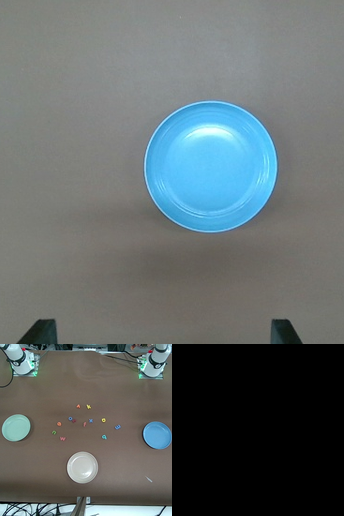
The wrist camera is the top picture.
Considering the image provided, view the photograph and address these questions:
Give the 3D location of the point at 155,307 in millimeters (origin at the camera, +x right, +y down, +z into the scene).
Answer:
(-28, 226, 595)

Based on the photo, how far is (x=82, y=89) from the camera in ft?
1.837

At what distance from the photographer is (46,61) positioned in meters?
0.558

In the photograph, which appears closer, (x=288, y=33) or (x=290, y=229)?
(x=288, y=33)

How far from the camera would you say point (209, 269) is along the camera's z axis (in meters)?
0.582

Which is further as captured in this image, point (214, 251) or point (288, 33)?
point (214, 251)

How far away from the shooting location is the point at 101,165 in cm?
57.2

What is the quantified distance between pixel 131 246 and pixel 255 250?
0.654ft

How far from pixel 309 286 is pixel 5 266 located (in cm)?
50.2

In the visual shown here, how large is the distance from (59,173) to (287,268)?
1.293 feet

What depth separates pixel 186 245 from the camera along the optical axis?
22.80 inches

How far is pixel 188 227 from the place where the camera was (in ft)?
1.804

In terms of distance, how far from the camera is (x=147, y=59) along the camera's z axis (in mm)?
549

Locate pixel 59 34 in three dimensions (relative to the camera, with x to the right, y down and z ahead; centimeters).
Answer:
(-16.6, -20.3, 55.3)

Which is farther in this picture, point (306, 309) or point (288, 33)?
point (306, 309)

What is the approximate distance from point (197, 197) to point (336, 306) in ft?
0.965

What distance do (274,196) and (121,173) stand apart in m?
0.241

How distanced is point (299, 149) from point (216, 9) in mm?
241

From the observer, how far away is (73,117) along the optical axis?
0.566 m

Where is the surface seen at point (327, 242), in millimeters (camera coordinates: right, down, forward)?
(249, 114, 566)

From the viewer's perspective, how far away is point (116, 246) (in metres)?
0.586
